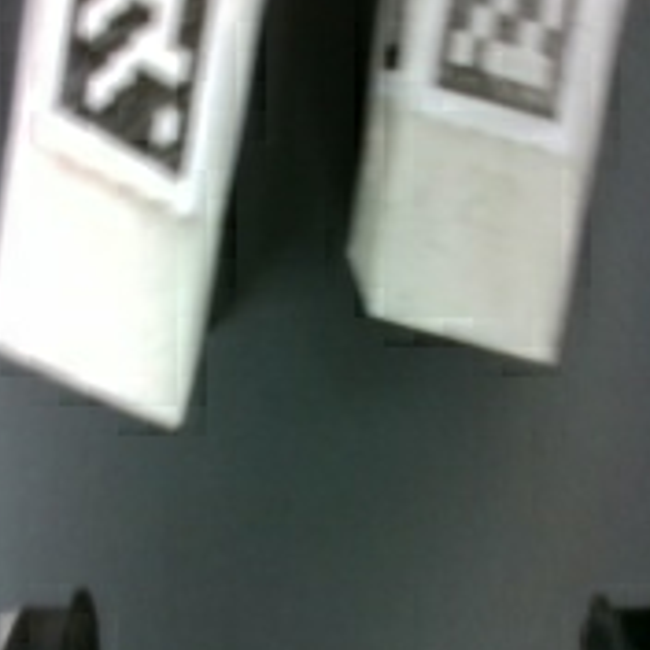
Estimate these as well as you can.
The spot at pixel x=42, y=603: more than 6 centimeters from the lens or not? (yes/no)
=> yes
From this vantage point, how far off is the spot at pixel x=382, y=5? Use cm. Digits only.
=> 11.4
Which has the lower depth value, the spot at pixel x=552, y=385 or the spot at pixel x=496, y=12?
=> spot at pixel x=496, y=12
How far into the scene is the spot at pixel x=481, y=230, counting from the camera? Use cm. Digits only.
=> 9.2
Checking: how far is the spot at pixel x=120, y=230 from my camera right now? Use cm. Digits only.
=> 8.7
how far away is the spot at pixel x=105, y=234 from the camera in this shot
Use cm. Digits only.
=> 8.7
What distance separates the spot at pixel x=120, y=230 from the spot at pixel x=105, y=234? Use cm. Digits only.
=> 0.2
